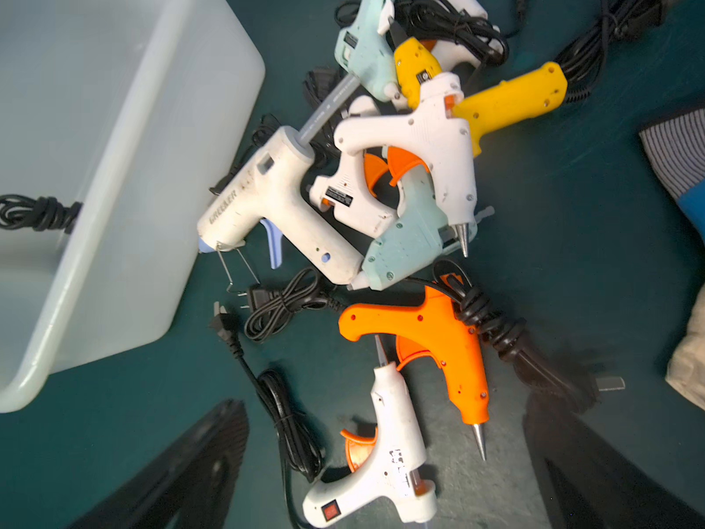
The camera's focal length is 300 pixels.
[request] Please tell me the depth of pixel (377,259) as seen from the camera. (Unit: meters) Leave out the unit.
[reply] 0.234
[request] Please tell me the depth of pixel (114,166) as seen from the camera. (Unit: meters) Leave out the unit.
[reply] 0.242
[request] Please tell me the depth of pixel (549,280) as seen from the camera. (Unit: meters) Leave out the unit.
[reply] 0.224
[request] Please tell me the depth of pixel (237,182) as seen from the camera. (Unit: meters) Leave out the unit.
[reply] 0.290
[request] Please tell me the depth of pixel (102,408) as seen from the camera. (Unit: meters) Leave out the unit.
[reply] 0.391
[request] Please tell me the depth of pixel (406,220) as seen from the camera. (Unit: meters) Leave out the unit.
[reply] 0.239
